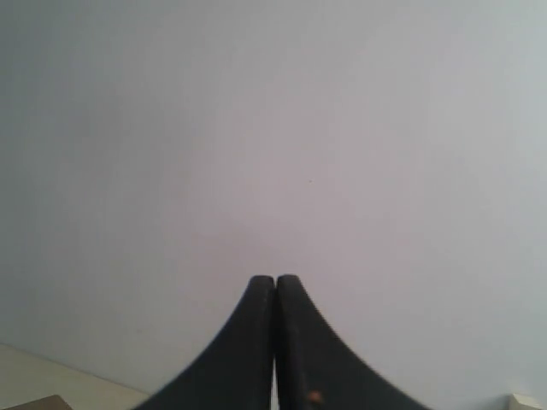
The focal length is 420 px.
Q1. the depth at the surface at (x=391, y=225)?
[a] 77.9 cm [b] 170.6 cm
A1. a

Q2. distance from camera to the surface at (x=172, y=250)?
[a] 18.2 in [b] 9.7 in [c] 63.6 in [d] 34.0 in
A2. d

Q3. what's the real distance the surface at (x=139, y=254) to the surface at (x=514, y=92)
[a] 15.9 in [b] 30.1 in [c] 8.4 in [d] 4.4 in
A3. b

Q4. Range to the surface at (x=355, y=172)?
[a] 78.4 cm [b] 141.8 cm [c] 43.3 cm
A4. a

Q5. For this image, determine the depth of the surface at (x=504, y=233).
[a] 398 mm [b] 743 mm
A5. b

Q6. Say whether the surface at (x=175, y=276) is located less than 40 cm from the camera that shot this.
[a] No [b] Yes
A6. a

